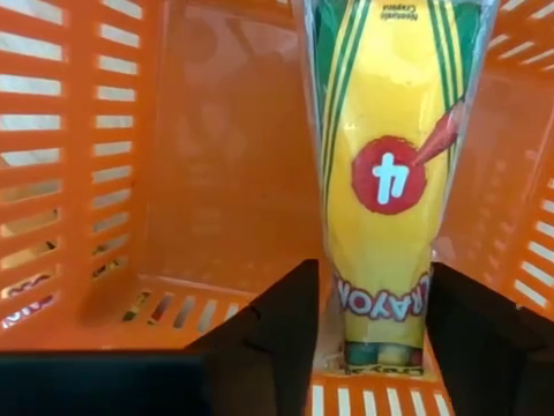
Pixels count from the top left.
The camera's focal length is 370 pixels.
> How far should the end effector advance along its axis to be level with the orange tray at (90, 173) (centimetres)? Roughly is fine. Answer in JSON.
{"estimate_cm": 5}
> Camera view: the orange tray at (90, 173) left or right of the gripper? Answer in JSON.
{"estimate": "left"}
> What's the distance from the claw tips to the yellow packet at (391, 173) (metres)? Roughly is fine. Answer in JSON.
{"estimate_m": 0.04}
